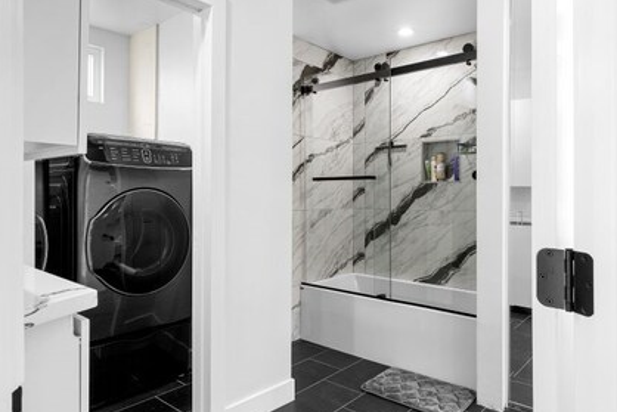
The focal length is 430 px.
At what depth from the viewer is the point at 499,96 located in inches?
95.9

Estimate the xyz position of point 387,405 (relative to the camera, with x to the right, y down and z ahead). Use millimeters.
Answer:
(442, 1116, 2478)

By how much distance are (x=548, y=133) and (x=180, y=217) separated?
2364mm

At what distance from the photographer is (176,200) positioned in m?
2.74

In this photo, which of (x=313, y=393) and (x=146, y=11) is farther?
(x=146, y=11)

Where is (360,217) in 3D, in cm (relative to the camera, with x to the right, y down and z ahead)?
(44, 10, 364)

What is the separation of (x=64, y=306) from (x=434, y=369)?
2.44 metres

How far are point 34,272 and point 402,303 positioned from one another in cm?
233

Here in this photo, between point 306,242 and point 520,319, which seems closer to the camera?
point 520,319

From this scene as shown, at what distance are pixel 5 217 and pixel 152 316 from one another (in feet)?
7.32

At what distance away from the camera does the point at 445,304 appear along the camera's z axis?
3.14 m

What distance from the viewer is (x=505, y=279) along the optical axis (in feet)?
8.08

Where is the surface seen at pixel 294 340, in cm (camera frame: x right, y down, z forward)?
(-12, 110, 360)

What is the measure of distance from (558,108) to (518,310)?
243cm

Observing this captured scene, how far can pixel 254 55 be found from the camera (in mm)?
2311

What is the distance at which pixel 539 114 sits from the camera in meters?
0.78

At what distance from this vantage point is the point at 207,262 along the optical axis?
6.97 ft

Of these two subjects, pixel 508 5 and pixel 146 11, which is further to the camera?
pixel 146 11

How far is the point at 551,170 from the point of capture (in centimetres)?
76

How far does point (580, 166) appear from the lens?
26.4 inches

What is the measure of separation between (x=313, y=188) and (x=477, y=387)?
6.52ft
